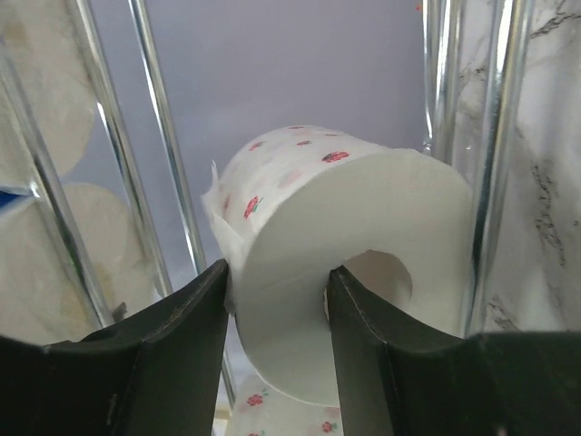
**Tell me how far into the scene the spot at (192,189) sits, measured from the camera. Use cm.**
31.1 centimetres

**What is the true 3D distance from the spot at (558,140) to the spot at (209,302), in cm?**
12.8 centimetres

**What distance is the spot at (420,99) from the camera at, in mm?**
260 millimetres

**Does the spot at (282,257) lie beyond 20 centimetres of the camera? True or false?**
false

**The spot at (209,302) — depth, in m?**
0.107 metres

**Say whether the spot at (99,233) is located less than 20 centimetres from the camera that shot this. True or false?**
true

